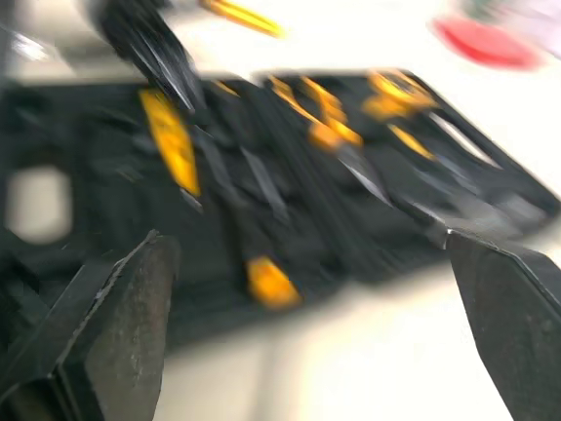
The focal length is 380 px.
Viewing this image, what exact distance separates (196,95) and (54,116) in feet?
0.337

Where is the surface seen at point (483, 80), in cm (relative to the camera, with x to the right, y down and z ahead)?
(27.7, -17.8, 51.4)

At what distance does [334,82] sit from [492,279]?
1.077 ft

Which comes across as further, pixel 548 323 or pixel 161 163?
pixel 161 163

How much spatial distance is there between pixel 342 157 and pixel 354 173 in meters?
0.019

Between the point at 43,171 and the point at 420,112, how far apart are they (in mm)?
311

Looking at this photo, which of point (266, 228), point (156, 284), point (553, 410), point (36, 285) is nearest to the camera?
point (553, 410)

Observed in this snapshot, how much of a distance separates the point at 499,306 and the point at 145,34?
307 millimetres

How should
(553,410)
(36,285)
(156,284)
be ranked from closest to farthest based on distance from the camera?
(553,410)
(156,284)
(36,285)

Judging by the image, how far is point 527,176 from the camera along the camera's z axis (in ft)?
1.010

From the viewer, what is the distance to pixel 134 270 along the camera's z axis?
7.2 centimetres

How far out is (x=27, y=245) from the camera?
0.195 meters

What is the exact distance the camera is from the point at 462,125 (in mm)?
353

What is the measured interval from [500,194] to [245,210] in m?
0.197

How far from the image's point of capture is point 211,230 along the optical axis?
224 mm

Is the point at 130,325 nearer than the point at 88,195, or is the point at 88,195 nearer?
the point at 130,325

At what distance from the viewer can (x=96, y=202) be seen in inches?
9.36

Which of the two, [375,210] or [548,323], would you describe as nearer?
[548,323]

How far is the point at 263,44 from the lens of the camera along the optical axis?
471mm

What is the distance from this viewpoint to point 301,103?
0.336 meters

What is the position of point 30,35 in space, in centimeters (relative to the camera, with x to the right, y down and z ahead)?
(-25.5, -17.9, 39.3)

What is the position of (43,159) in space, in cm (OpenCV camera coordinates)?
(-15.8, -3.4, 25.7)

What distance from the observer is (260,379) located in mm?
187
